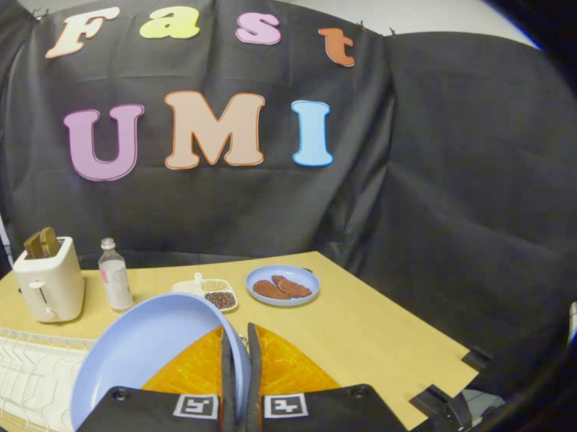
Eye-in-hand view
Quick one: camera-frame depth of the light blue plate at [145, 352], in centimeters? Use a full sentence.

From the viewpoint of this photo, the light blue plate at [145, 352] is 16.7 cm away.

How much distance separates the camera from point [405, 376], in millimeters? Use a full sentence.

In this image, the depth of point [405, 376] is roughly 330 mm.

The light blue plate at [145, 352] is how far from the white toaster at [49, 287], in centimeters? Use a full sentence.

The estimated distance from the light blue plate at [145, 352] to the white toaster at [49, 287] is 35.0 cm.

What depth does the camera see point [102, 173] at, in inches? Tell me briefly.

Point [102, 173] sits 25.8 in from the camera.

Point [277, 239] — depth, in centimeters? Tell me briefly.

Point [277, 239] sits 90.8 cm from the camera.

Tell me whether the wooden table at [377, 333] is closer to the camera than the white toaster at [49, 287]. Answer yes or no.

no

